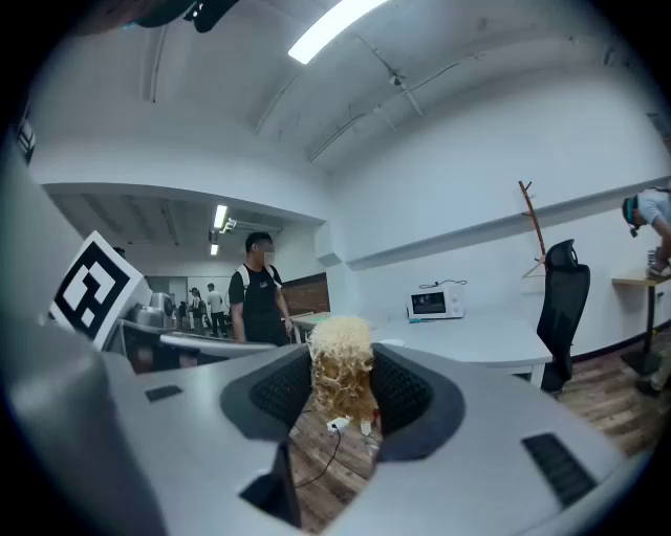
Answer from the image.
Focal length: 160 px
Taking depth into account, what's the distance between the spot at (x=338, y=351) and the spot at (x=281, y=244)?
13.4ft

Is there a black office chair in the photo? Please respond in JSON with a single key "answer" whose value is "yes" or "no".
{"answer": "yes"}

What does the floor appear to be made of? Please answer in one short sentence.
The floor appears to be made of wood or wood-look planks.

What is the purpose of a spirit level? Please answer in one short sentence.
A spirit level is used to check whether a surface is perfectly horizontal or vertical.

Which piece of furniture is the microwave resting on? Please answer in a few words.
A white table.

